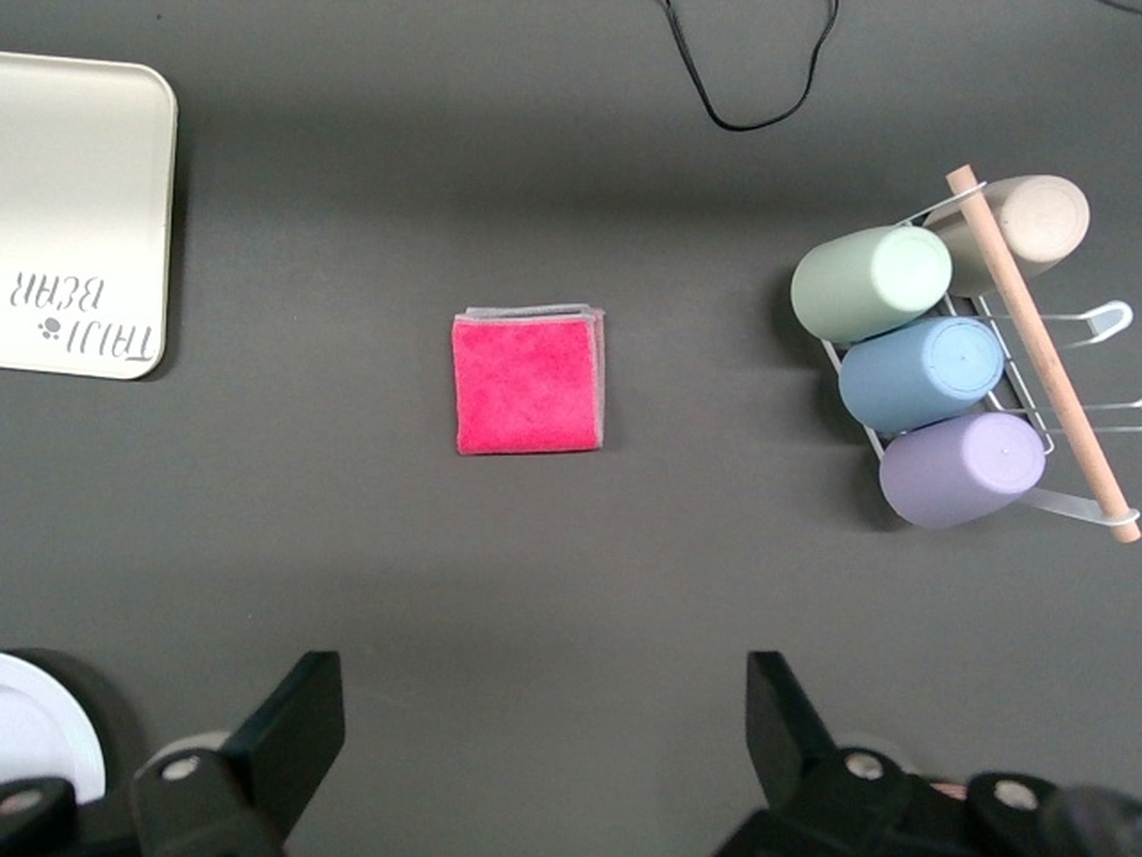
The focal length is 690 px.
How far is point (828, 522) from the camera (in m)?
0.590
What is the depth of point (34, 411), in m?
0.610
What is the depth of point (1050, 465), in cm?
57.7
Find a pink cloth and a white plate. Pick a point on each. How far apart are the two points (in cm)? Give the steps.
Pink cloth: at (529, 365), depth ≈ 57.3 cm
White plate: at (84, 125), depth ≈ 59.1 cm
Gap in the image plane ≈ 43.9 cm
Depth gap = 59.1 − 57.3 = 1.8 cm
Distance = √(gap in the image plane² + depth gap²) = √(43.9² + 1.8²) = 43.9 cm
